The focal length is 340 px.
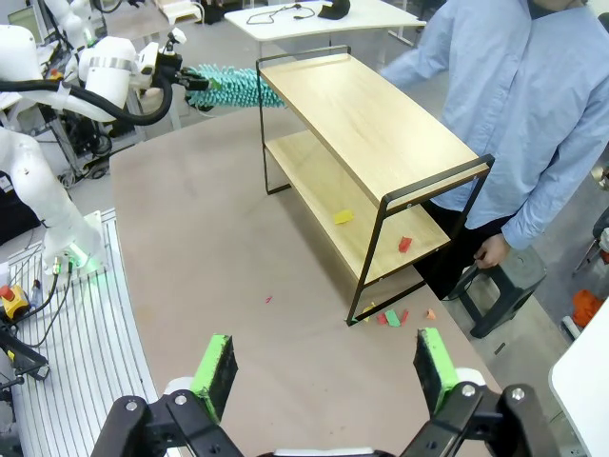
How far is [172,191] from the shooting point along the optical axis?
873 millimetres

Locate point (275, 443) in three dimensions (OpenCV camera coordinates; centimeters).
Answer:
(-4.9, 35.9, 52.4)

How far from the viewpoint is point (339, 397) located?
1.891ft

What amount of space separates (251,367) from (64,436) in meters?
0.55

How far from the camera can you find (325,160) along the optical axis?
0.71 metres

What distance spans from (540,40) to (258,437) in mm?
897

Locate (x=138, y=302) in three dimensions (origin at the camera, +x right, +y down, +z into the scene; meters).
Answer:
(-0.359, 0.142, 0.678)

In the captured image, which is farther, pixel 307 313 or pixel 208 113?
pixel 208 113

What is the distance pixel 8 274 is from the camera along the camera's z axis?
85.4cm

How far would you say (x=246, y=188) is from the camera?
0.88 m

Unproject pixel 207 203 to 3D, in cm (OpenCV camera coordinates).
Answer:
(-24.4, -8.5, 84.8)

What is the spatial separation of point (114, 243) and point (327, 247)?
649 mm

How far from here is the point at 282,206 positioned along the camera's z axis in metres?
0.84

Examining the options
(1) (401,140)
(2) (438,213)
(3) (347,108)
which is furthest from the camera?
(2) (438,213)

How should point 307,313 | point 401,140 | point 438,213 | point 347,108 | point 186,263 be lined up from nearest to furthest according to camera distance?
point 401,140
point 347,108
point 307,313
point 186,263
point 438,213

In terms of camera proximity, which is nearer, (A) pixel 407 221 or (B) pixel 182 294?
(A) pixel 407 221

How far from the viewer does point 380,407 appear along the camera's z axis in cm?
56.3

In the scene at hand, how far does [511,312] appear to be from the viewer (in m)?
1.37

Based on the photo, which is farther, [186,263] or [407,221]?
[186,263]

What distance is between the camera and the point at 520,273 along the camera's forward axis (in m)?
1.20

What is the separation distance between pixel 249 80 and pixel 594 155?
0.83 m

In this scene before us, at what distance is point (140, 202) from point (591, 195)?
319.1 centimetres

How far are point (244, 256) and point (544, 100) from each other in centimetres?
71.4
